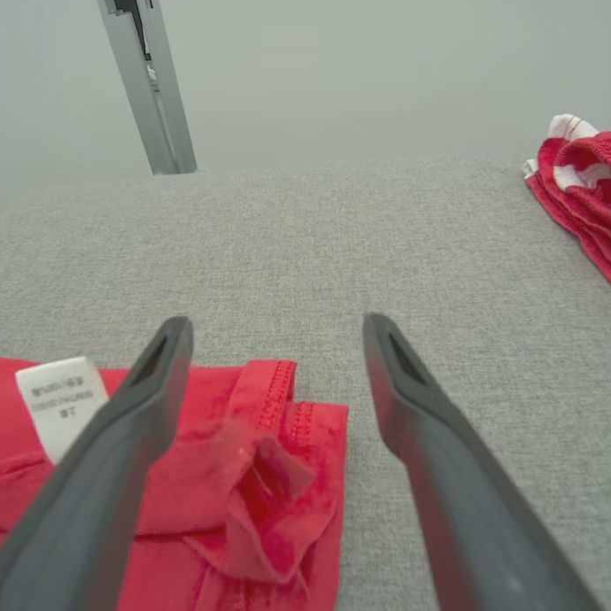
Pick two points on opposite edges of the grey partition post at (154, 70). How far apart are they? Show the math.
Physical span ≈ 8.0 cm
Endpoints: (121, 78), (174, 66)
Span in the image = √((174 − 121)² + (78 − 66)²) = 54 px
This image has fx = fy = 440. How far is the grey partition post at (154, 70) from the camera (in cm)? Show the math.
Distance from the camera = focal length × physical span / span in the image = 440 × 8.0 / 54 = 65.2 cm
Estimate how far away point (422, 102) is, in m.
0.614
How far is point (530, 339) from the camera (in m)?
0.194
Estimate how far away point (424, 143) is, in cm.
64.9
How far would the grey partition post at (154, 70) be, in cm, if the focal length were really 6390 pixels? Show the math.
Distance from the camera = focal length × physical span / span in the image = 6390 × 8.0 / 54 = 946.7 cm
